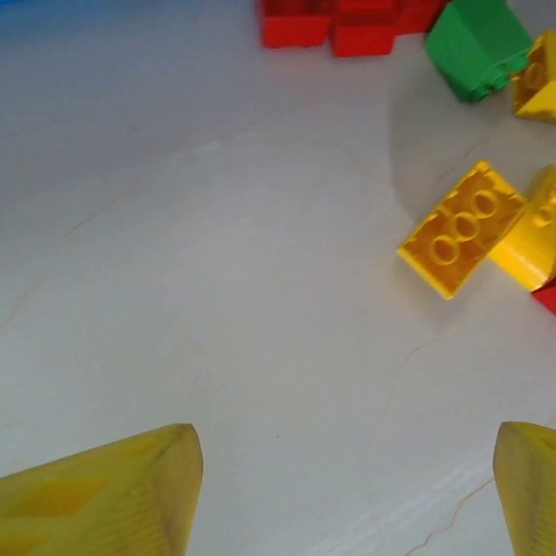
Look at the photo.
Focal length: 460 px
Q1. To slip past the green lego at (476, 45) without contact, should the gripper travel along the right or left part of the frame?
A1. left

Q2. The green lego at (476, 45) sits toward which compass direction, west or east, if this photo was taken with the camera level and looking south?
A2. west

